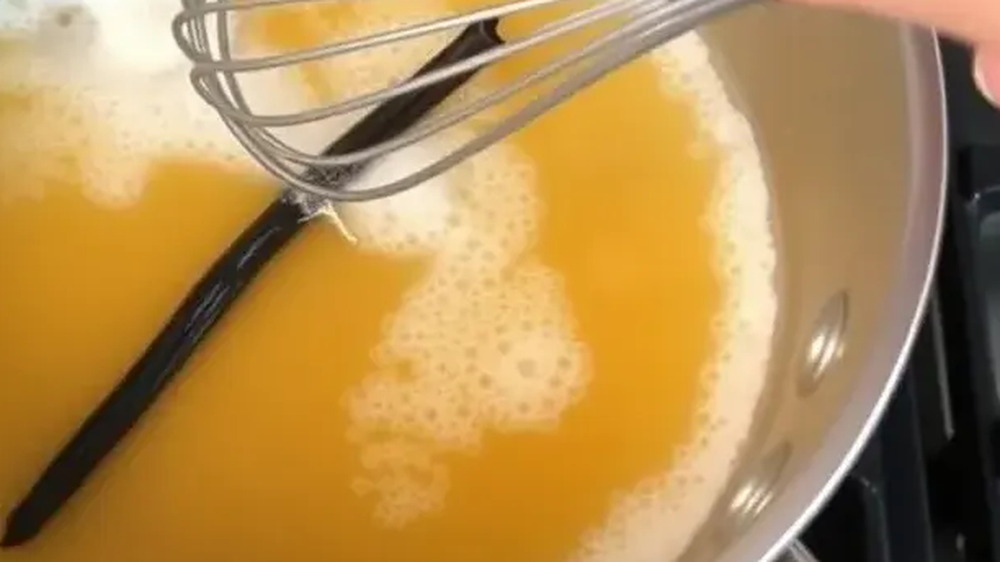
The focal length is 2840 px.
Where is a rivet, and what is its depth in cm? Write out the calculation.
Pixel: (824, 340)
Edges: (804, 394), (847, 289)
Size in the image = √((847 − 804)² + (394 − 289)²) = 113 px
Actual size ≈ 1.6 cm
Depth = focal length × actual size ÷ size in the image = 2840 × 1.6 ÷ 113 = 40.2 cm
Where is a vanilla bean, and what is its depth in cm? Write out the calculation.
Pixel: (223, 298)
Edges: (2, 543), (484, 22)
Size in the image = √((484 − 2)² + (543 − 22)²) = 710 px
Actual size ≈ 10.8 cm
Depth = focal length × actual size ÷ size in the image = 2840 × 10.8 ÷ 710 = 43.2 cm
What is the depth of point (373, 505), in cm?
42.1
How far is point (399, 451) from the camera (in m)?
0.426
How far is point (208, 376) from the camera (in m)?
0.432
